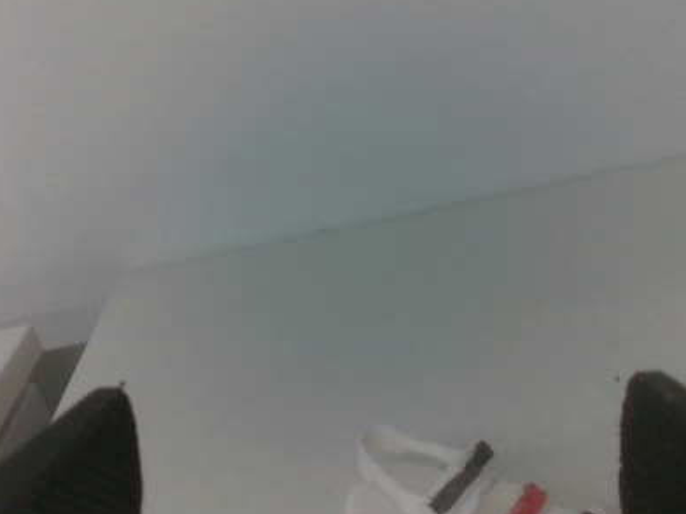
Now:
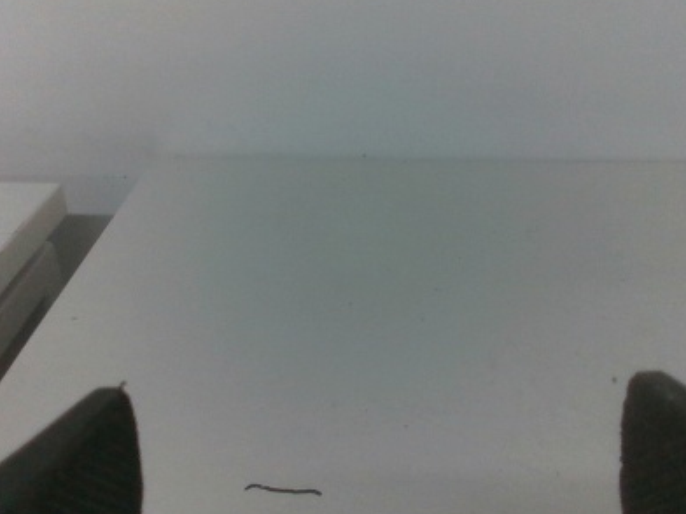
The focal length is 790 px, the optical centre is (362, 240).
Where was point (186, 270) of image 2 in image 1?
[164, 382]
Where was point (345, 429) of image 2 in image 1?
[342, 510]
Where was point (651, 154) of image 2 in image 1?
[595, 168]
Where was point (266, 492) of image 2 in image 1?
out of view
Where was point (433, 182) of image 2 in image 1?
[391, 241]
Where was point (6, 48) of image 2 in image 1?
out of view
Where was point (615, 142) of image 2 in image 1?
[557, 165]
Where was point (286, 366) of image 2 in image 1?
[275, 459]
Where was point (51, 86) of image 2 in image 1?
[5, 230]
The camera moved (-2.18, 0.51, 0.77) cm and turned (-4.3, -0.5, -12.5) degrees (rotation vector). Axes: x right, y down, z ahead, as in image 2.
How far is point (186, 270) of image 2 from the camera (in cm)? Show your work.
In image 1: (164, 382)
Lens distortion: small
With the camera's turn undone = (164, 382) rotated by (4.3, 0.5, 12.5) degrees = (154, 277)
Parallax in x = 154 - 186 = -32 px
Pixels from centre = 154 - 362 = -208 px
Depth = (focal length × move right - pixels from centre × move ahead) / parallax = (790 × (-2.18) - (-208) × 0.77) / (-32) = (-1722.2 - (-160.16)) / (-32) = -1562.04 / (-32) = 48.8 cm
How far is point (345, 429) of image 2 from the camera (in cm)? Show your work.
In image 1: (342, 510)
Lens distortion: small
With the camera's turn undone = (342, 510) rotated by (4.3, 0.5, 12.5) degrees = (299, 436)
Parallax in x = 299 - 345 = -46 px
Pixels from centre = 299 - 362 = -63 px
Depth = (focal length × move right - pixels from centre × move ahead) / parallax = (790 × (-2.18) - (-63) × 0.77) / (-46) = (-1722.2 - (-48.51)) / (-46) = -1673.69 / (-46) = 36.4 cm
